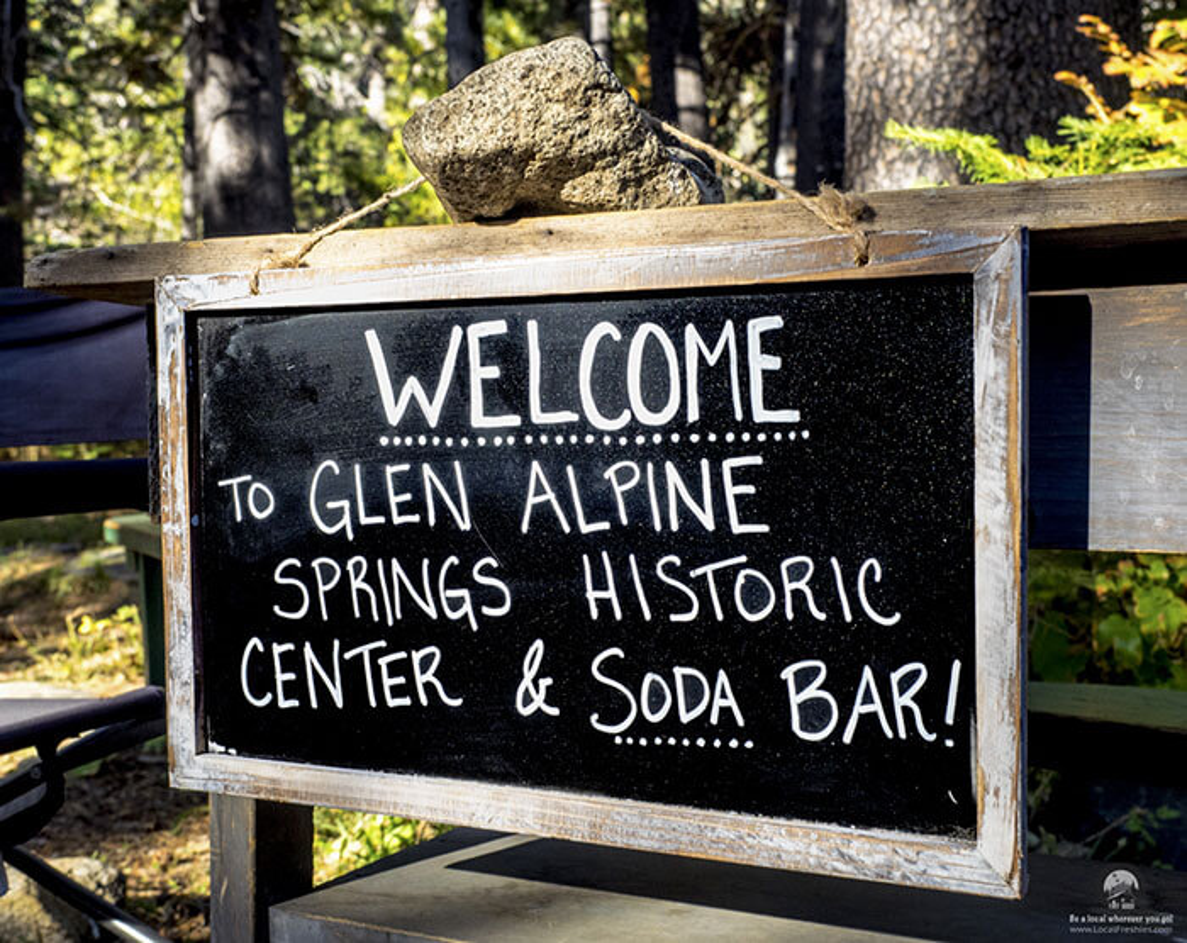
viewer distance to the gray rock located at column 550, row 143 ... 4.3ft
the gray rock located at column 550, row 143 longest visible dimension ... 0.7ft
the chalkboard sign max extent ... 1.9ft
distance from the gray rock located at column 550, row 143 to the weathered wooden frame located at column 611, row 813 ... 1.5ft
the chalkboard sign located at column 614, row 555–the twine rope located at column 823, row 209 distance ... 0.9ft
longest side of the weathered wooden frame ... 1.9ft
